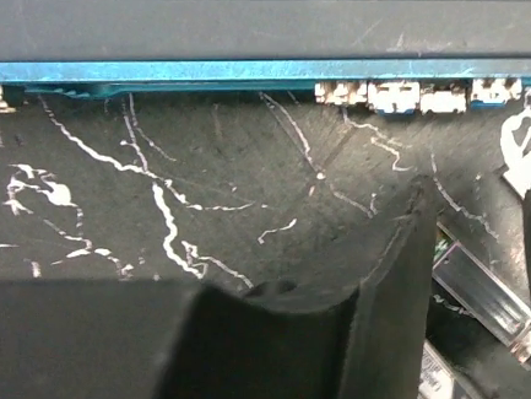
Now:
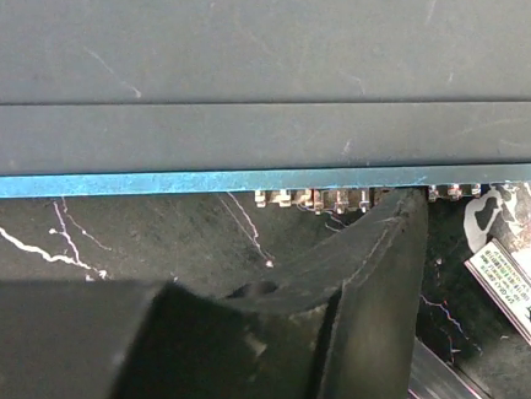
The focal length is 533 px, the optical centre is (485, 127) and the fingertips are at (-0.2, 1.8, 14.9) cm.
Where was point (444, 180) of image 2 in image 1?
[489, 71]
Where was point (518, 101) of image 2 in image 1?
out of view
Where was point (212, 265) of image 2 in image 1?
[268, 177]
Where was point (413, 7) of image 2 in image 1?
out of view
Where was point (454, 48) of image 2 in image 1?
out of view
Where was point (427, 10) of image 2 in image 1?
out of view
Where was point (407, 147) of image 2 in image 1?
[455, 41]
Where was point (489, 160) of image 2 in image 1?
[530, 53]
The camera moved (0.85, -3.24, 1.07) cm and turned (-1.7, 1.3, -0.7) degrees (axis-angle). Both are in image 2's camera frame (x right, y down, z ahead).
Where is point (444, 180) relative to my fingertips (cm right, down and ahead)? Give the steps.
Same point in image 1: (489, 71)
Lens distortion: small
With the camera's turn undone = (489, 71) rotated by (1.7, -1.3, 0.7) degrees = (478, 55)
Shift in y = 55 - 180 = -125 px
Pixels from centre = 55 - 127 = -72 px
Depth = (focal length * move down - pixels from centre * move ahead) / shift = (533 * (-3.24) - (-72) * 1.07) / (-125) = (-1726.92 - (-77.04)) / (-125) = -1649.88 / (-125) = 13.2 cm
Right of the camera = (x - centre x) * depth / focal length = (444 - 485) * 13.2 / 533 = -1.0 cm
Down from the camera = (y - centre y) * depth / focal length = (180 - 127) * 13.2 / 533 = 1.3 cm
Offset = (right, down, depth) - fingertips = (-1.0, 1.3, 13.2) - (-0.2, 1.8, 14.9) = (-0.8, -0.5, -1.7) cm
Would the fingertips close on that exact spot? maybe
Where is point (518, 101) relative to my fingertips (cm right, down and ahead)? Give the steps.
Same point in image 1: out of view, so can't triangulate
Depth: about 13.5 cm
Right of the camera = (x - centre x) * depth / focal length = (518 - 485) * 13.5 / 533 = 0.8 cm
Down from the camera = (y - centre y) * depth / focal length = (101 - 127) * 13.5 / 533 = -0.7 cm
Offset = (right, down, depth) - fingertips = (0.8, -0.7, 13.5) - (-0.2, 1.8, 14.9) = (1.0, -2.5, -1.4) cm
Would the fingertips close on that exact spot? no
